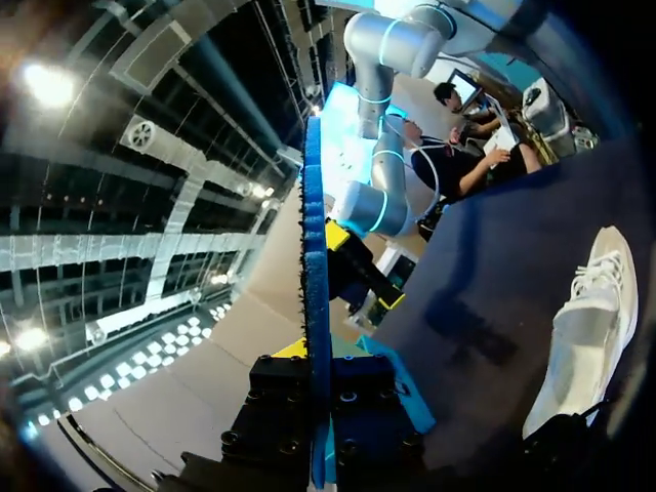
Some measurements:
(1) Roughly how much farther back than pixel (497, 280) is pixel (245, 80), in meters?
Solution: roughly 3.65 m
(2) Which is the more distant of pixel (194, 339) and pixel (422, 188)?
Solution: pixel (194, 339)
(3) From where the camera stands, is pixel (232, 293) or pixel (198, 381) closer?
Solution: pixel (198, 381)
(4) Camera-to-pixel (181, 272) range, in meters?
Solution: roughly 5.84 m
